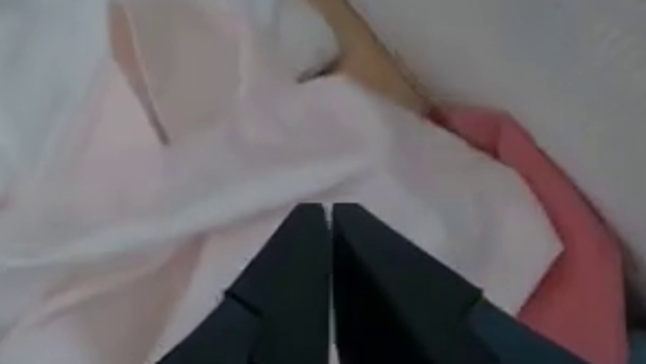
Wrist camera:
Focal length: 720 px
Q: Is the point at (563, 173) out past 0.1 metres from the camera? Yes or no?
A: Yes
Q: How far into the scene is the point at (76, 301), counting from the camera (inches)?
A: 11.2
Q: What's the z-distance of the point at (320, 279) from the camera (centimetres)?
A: 8.1
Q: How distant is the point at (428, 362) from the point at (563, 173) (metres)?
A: 0.214
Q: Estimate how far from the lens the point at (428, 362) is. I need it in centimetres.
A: 6.5
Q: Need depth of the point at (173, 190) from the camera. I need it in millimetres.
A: 284
